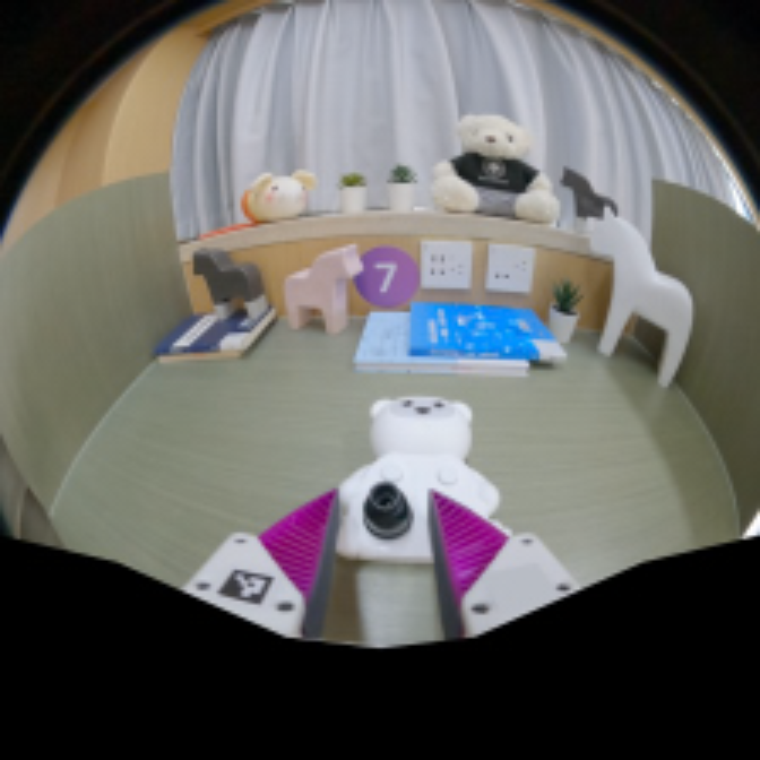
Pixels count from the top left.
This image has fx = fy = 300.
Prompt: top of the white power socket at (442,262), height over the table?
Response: Its top is 142 mm up.

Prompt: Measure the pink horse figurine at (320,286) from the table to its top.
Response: It stands 136 mm high.

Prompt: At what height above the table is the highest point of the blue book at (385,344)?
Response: Its top is 17 mm up.

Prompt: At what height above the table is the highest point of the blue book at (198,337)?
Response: Its top is 32 mm up.

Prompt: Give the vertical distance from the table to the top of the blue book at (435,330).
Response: Its top is 32 mm up.

